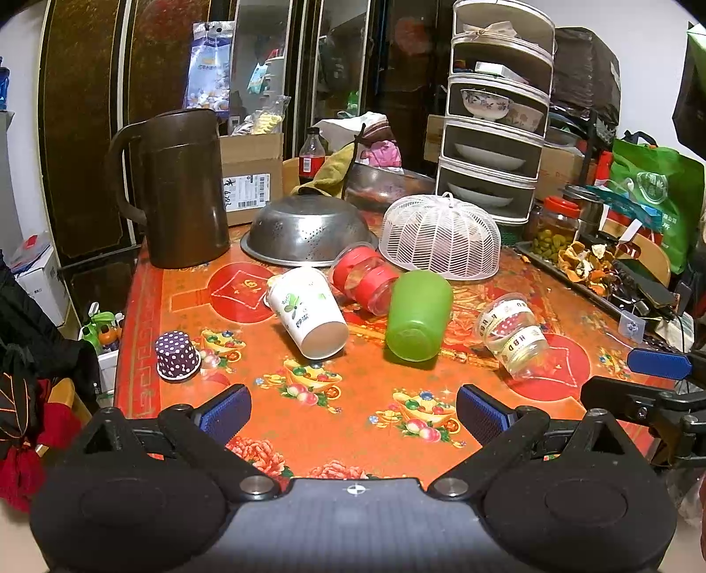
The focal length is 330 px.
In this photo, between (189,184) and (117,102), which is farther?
(117,102)

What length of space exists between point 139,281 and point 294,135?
855 mm

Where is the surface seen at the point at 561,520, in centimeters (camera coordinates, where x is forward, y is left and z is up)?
(4.1, -3.8, -3.8)

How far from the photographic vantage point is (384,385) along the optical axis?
305 millimetres

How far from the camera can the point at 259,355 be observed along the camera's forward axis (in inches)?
12.87

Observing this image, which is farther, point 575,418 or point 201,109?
point 201,109

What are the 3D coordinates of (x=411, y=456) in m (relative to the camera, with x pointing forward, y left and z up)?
(0.241, -0.047, -0.115)

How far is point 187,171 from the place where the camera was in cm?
41.7

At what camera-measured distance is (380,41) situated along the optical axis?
3.084 feet

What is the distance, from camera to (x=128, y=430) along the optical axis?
7.1 cm

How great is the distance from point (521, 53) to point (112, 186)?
29.30 inches

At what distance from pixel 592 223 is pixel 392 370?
59.5cm

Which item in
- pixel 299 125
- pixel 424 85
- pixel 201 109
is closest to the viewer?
pixel 201 109

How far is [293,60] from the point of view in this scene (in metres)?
0.88

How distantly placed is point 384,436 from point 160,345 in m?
0.22

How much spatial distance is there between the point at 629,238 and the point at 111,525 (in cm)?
110.2

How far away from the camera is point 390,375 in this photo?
316 millimetres

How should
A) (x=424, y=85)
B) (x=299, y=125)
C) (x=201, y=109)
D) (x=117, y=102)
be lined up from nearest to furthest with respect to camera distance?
(x=201, y=109) < (x=117, y=102) < (x=299, y=125) < (x=424, y=85)

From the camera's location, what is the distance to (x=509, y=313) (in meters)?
0.30

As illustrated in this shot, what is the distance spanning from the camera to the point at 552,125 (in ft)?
2.52

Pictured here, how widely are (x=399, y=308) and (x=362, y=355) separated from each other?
0.207 ft

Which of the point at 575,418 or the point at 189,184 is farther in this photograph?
the point at 189,184

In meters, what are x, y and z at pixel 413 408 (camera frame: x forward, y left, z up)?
(0.283, -0.054, -0.086)
